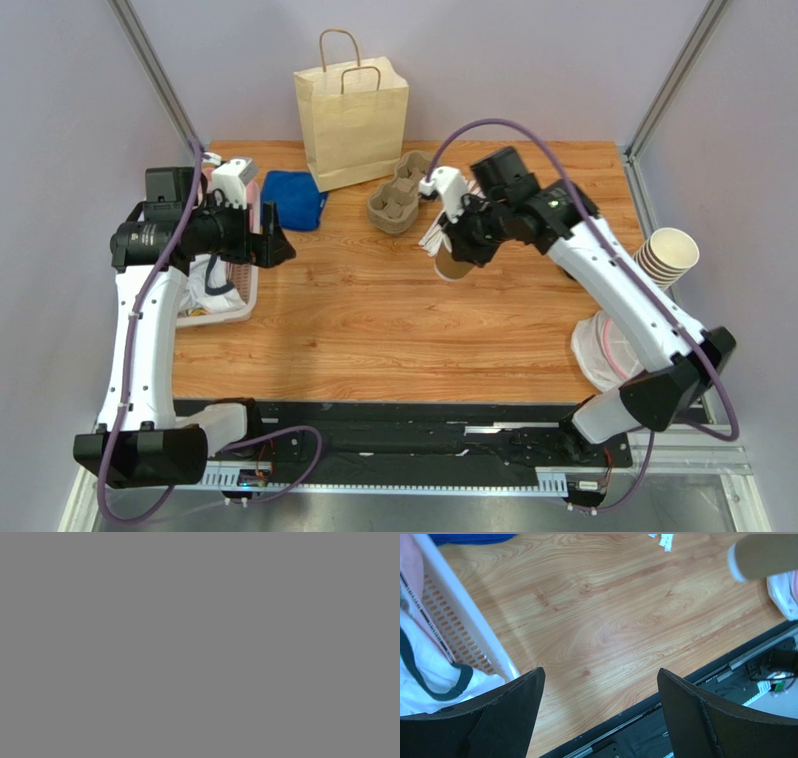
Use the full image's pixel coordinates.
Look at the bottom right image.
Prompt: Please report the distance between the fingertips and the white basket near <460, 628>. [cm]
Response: 31.4 centimeters

